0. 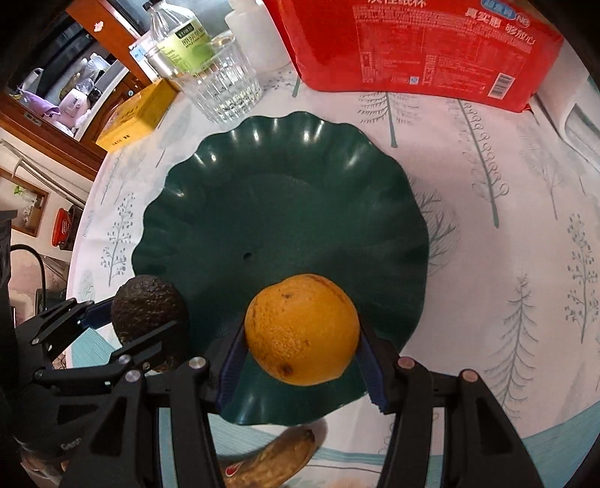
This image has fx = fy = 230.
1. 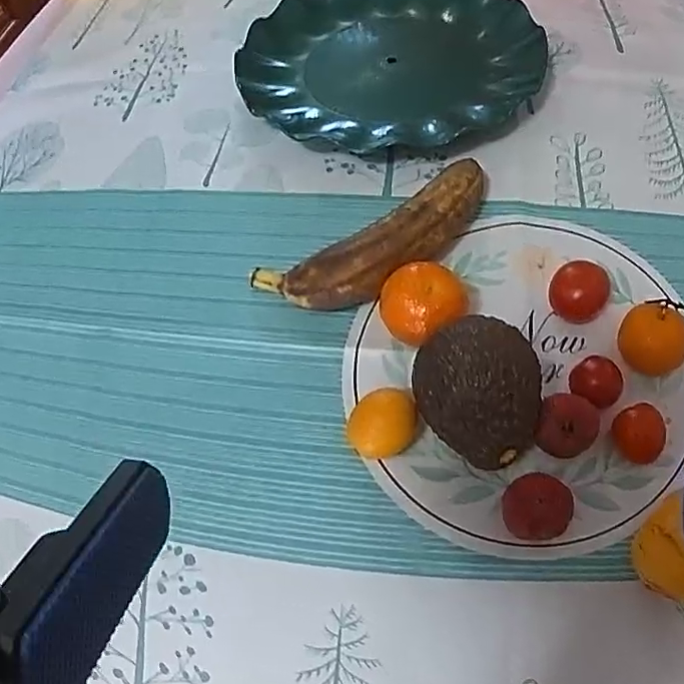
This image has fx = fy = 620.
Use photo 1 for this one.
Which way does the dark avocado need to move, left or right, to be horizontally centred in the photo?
left
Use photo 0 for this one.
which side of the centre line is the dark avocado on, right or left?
left
